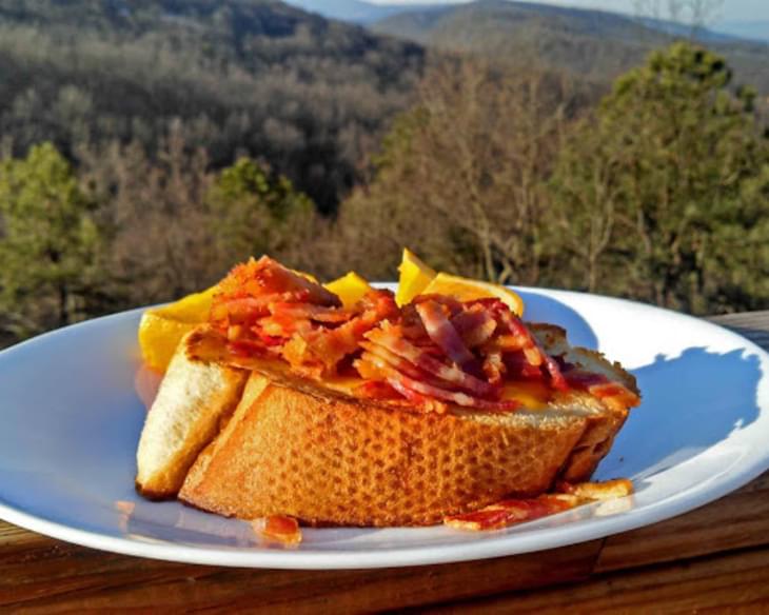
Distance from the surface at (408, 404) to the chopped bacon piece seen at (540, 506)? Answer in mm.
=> 44 millimetres
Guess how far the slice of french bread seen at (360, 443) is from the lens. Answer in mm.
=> 376 millimetres
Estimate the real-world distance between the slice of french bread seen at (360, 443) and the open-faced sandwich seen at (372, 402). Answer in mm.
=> 11 millimetres
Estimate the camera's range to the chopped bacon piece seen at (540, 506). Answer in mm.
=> 375 millimetres
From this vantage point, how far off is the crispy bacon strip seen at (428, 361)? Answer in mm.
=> 386 millimetres
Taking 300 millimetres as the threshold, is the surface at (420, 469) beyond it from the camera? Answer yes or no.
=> yes
